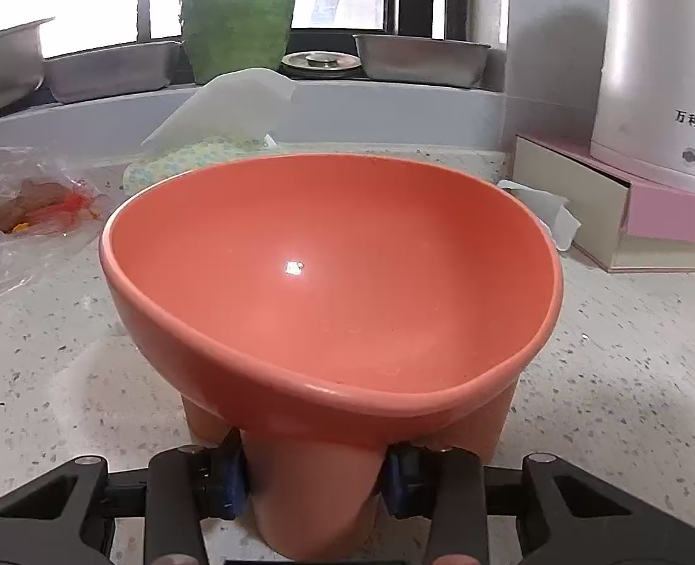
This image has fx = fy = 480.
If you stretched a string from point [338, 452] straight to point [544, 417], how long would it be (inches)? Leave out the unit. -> 4.9
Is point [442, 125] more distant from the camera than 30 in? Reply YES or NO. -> NO
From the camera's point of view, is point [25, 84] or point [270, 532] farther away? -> point [25, 84]
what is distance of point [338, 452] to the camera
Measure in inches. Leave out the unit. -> 3.9
